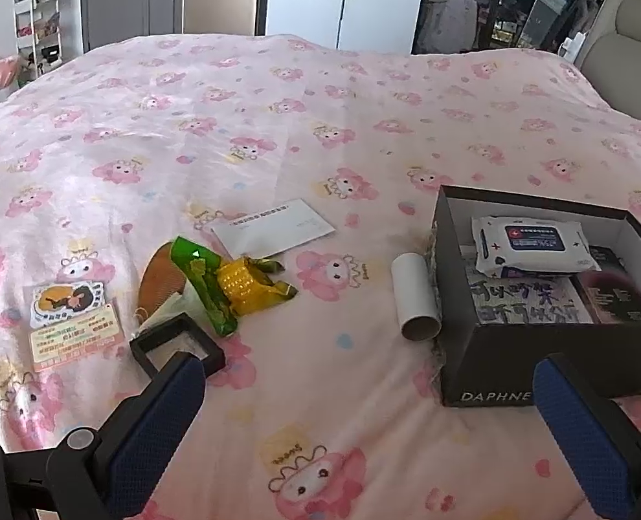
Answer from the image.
(1) From where this photo was taken, how far away is the bed near x=303, y=131?
Solution: About 0.721 m
(2) What's the camera depth reading for the green wrapper near x=206, y=283?
Solution: About 0.398 m
(3) Who's farther from the camera here, the point at x=330, y=515 or the point at x=361, y=381?
Solution: The point at x=361, y=381
(4) Depth-wise, how much farther is the point at x=171, y=137 than the point at x=504, y=266?
Solution: About 0.259 m
(5) What distance separates the cardboard tube near x=417, y=296 from the camera?
Solution: About 0.401 m
(6) Let me know the depth of the point at x=528, y=57.
Solution: About 1.040 m
(7) Estimate the camera's range to the point at x=228, y=92.
Solution: About 0.849 m
